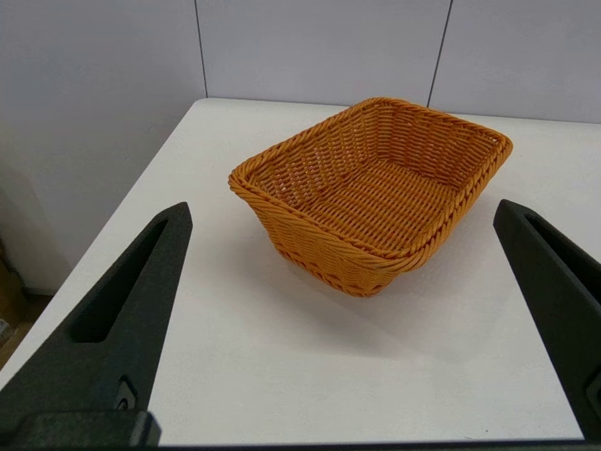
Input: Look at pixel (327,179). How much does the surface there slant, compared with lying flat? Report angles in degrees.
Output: 74 deg
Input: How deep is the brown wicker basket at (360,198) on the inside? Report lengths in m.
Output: 0.081 m
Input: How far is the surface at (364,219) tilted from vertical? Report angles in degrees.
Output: 90 deg
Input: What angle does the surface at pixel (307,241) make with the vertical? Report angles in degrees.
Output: 18 deg
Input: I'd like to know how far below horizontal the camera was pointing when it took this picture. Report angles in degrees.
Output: 40 deg
